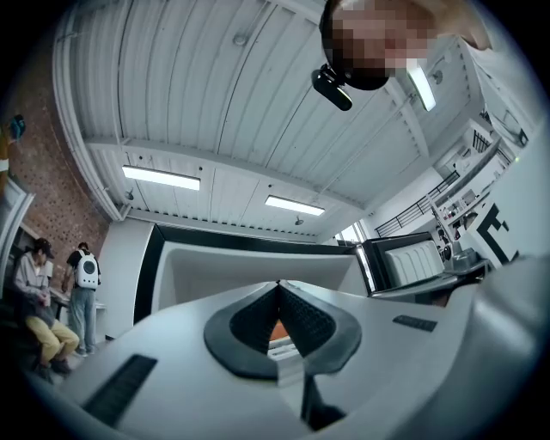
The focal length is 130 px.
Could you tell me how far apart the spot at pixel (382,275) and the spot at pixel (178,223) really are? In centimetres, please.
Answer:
352 centimeters
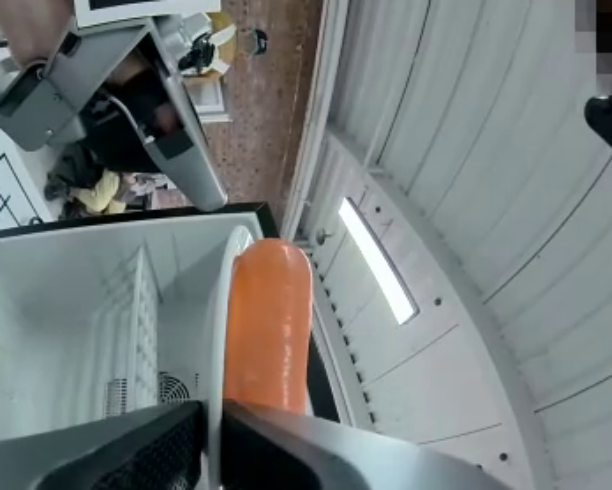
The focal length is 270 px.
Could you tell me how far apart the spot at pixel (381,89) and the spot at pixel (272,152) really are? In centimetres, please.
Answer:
143 centimeters
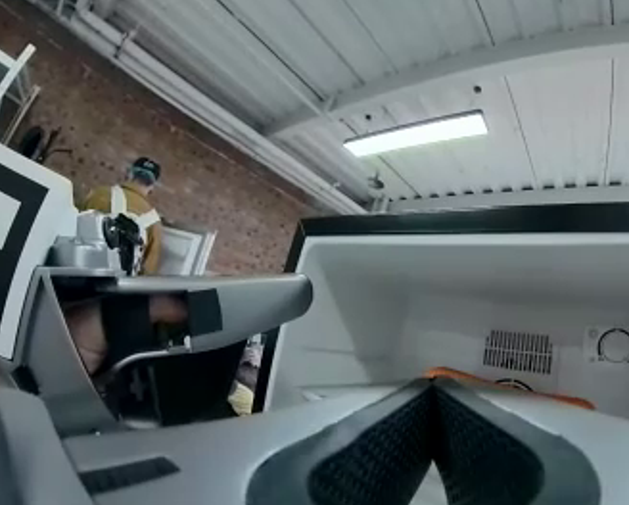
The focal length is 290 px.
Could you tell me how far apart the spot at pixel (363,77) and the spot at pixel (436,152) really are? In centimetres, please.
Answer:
107 centimeters
